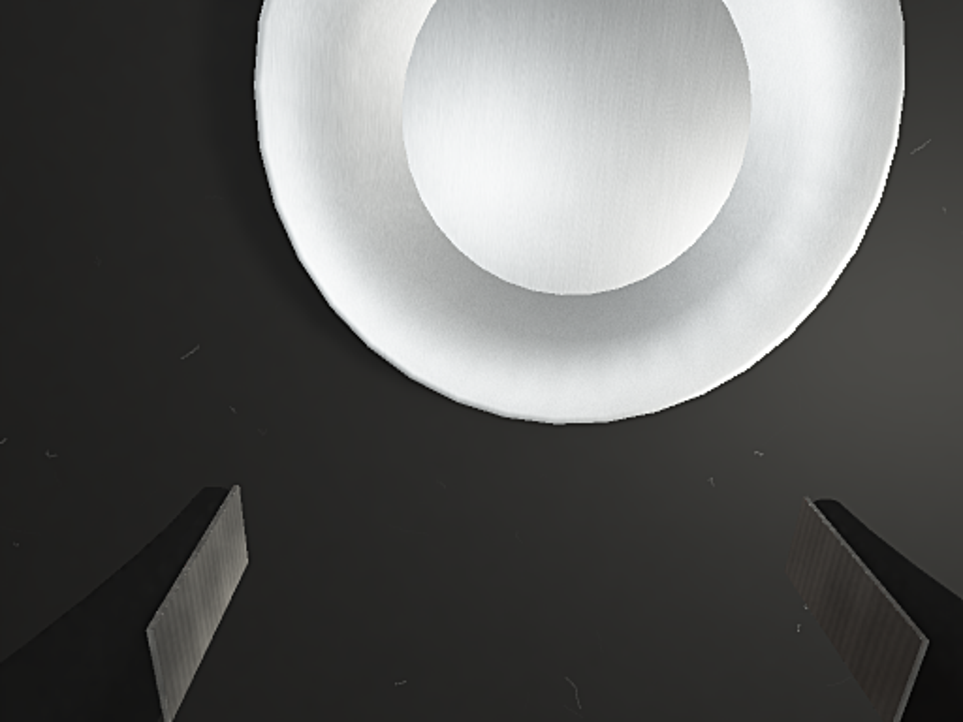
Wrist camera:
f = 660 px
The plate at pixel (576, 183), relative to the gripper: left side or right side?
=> Right, as far as I can tell.
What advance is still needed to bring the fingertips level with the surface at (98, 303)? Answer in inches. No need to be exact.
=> About 7 inches.
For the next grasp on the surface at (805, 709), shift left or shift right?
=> Right, no doubt.
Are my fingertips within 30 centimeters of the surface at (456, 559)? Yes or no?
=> Yes.
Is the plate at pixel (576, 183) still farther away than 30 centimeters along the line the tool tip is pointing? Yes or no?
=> No.
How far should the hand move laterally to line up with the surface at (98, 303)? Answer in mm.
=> 160 millimeters left to line up with the surface at (98, 303).
